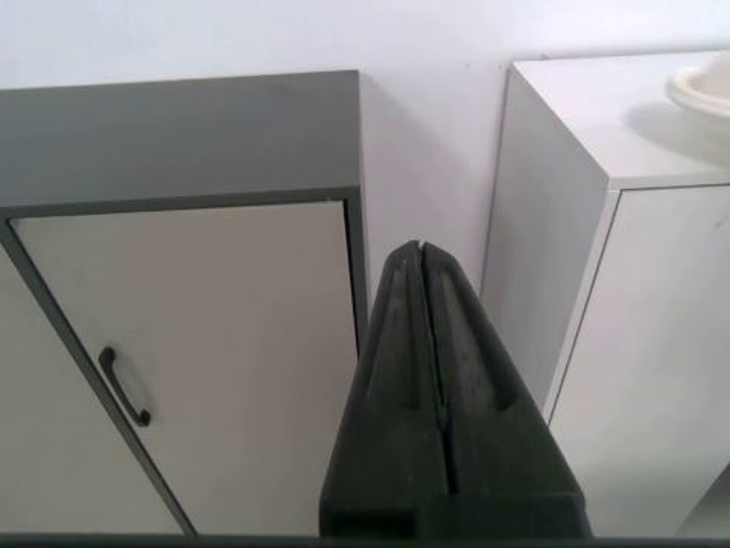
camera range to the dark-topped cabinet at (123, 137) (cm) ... 43.9
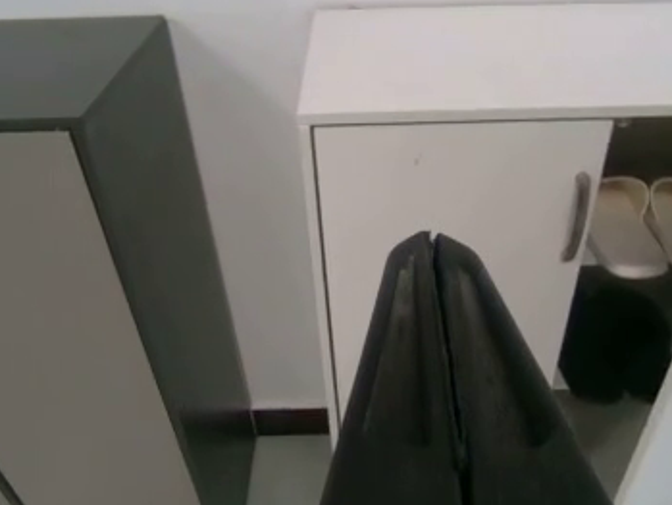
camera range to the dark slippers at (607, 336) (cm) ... 79.8
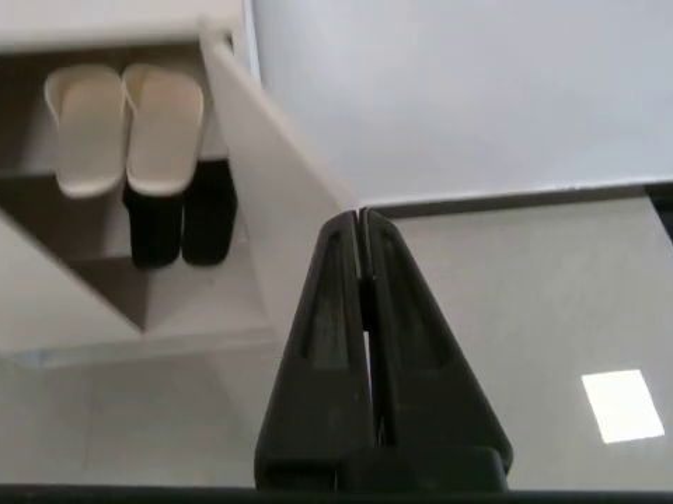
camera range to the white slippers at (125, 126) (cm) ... 56.4
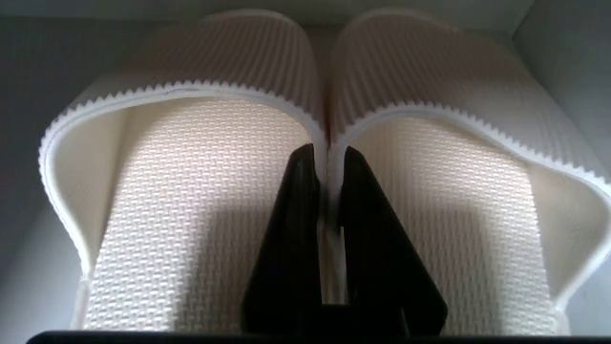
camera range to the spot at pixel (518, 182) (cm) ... 19.5
